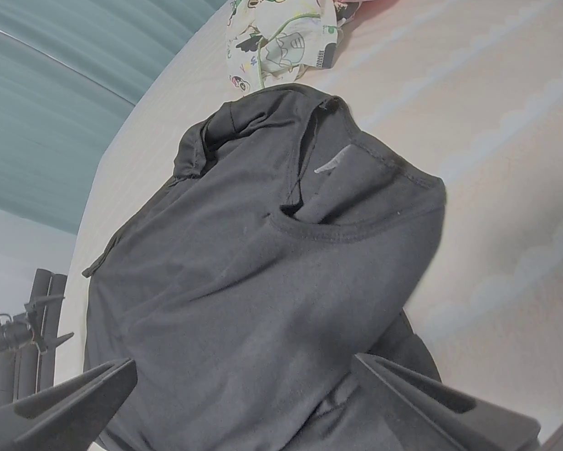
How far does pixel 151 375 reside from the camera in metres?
0.212

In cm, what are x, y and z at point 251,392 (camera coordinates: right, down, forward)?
(-1.8, 12.1, 14.6)

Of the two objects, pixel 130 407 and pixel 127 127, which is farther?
pixel 127 127

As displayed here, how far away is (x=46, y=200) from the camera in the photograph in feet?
5.008

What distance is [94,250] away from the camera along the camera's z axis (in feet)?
1.755

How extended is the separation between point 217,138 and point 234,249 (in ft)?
0.499

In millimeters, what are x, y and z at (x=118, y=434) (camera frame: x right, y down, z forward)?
(-220, 300, 207)

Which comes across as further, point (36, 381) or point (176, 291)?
point (36, 381)

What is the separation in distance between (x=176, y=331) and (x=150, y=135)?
0.556 meters

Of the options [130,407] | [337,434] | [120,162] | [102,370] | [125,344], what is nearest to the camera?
[102,370]

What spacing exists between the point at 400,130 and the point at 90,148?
6.721 ft

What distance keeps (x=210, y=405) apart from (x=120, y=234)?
39.4 cm

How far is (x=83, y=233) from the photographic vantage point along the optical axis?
750 millimetres

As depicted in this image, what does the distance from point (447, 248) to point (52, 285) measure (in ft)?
8.615

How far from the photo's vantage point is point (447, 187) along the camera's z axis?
0.137 metres

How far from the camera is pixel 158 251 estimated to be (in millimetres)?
289

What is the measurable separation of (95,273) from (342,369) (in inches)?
22.12

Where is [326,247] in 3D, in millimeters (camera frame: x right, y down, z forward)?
(31, 15, 164)

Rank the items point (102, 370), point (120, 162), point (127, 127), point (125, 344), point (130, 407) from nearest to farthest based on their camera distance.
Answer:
1. point (102, 370)
2. point (130, 407)
3. point (125, 344)
4. point (120, 162)
5. point (127, 127)

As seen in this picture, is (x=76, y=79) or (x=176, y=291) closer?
(x=176, y=291)

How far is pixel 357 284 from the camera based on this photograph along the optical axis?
0.142m

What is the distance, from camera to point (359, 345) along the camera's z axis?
0.125 meters

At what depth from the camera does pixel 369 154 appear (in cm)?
16.3
